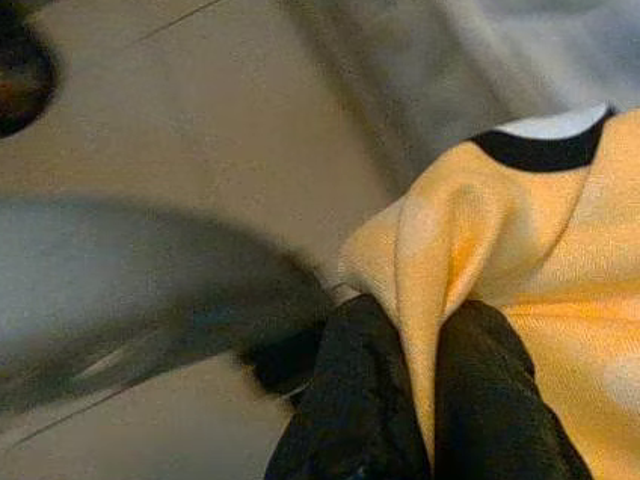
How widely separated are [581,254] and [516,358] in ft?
0.10

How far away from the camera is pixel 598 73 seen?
0.23 metres

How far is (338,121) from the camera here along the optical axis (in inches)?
34.89

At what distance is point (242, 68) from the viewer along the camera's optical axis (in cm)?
94.8

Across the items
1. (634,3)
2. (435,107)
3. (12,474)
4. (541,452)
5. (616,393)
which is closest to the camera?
(541,452)

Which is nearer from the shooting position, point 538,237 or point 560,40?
point 538,237

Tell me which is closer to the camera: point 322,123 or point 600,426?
point 600,426

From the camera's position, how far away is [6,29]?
97.2 cm

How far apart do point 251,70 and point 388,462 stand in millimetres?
932

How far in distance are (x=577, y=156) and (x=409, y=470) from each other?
0.199 ft

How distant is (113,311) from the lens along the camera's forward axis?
0.24m

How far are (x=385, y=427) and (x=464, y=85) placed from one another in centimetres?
31.3

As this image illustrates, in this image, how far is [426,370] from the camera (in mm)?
71

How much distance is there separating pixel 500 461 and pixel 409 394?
0.01 m

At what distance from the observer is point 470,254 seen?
82 millimetres

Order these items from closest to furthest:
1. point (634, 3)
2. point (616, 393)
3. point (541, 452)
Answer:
point (541, 452), point (616, 393), point (634, 3)

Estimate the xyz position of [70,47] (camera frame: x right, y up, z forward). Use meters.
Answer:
(-0.412, 0.317, 1.058)

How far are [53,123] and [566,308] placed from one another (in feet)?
3.44

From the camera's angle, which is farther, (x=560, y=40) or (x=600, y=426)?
(x=560, y=40)

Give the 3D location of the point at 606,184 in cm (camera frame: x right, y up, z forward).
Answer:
(4.5, 0.9, 9.4)

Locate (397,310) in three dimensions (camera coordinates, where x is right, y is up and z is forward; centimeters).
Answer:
(1.0, -0.9, 7.5)

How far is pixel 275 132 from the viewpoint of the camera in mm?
904

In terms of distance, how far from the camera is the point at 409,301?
0.07m
